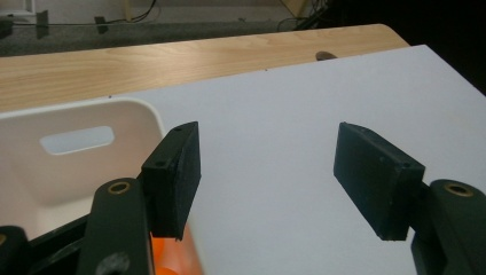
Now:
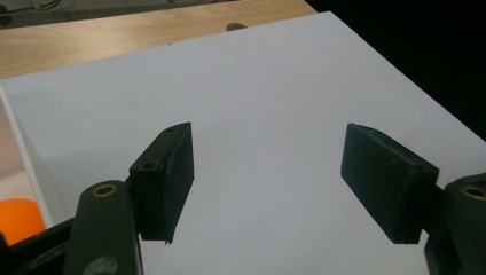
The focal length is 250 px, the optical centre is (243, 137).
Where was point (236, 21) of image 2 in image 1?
[325, 49]
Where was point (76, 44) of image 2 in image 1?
[180, 63]
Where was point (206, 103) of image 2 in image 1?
[300, 135]
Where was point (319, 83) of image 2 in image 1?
[415, 124]
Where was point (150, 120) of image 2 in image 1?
[247, 147]
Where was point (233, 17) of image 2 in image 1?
[322, 45]
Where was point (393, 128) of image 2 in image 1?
out of view
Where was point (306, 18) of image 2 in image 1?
[399, 52]
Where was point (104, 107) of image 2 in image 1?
[206, 128]
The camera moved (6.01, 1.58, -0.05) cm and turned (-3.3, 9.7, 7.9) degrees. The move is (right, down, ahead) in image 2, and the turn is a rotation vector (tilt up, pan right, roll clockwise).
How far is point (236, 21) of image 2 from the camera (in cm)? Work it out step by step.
Same point in image 1: (325, 49)
Lens distortion: small
Corrected for the turn = (325, 49) rotated by (3.3, -9.7, -7.9) degrees = (268, 28)
Shift in x = 268 - 236 = 32 px
Pixels from centre = 268 - 243 = 25 px
Depth = (focal length * move right - pixels from centre * move ahead) / shift = (250 * 6.01 - 25 * (-0.05)) / 32 = (1502.5 - (-1.25)) / 32 = 1503.75 / 32 = 47.0 cm
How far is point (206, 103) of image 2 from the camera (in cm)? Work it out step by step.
Same point in image 1: (300, 135)
Lens distortion: small
Corrected for the turn = (300, 135) rotated by (3.3, -9.7, -7.9) degrees = (255, 116)
Shift in x = 255 - 206 = 49 px
Pixels from centre = 255 - 243 = 12 px
Depth = (focal length * move right - pixels from centre * move ahead) / shift = (250 * 6.01 - 12 * (-0.05)) / 49 = (1502.5 - (-0.6)) / 49 = 1503.1 / 49 = 30.7 cm
